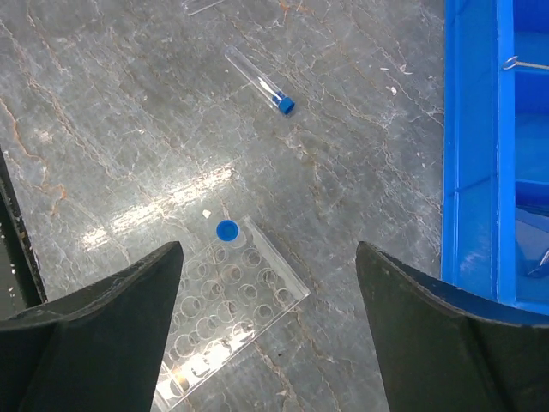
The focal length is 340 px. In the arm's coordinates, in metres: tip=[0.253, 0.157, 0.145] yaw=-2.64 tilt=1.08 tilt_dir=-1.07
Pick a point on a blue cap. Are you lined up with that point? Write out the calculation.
Blue cap: at (227, 231)
Where the gripper would land, going straight down: (269, 266)
Error right in the picture: about -0.024 m
Error up in the picture: about 0.018 m
Picture right, in the arm's axes = (cos(yaw), sin(yaw)) = (cos(-2.64), sin(-2.64)) = (-0.877, -0.481)
Picture up, in the arm's axes = (-sin(yaw), cos(yaw)) = (0.481, -0.877)
Move = error right * picture right + error up * picture up = -0.024 * (-0.877, -0.481) + 0.018 * (0.481, -0.877) = (0.030, -0.004) m
Target = tip + move = (0.253, 0.157) + (0.030, -0.004) = (0.283, 0.153) m
Length of the move = sqrt(0.030^2 + (-0.004)^2) = 0.030 m
Lined up (within 0.02 m)? 0.030 >= 0.02, so no
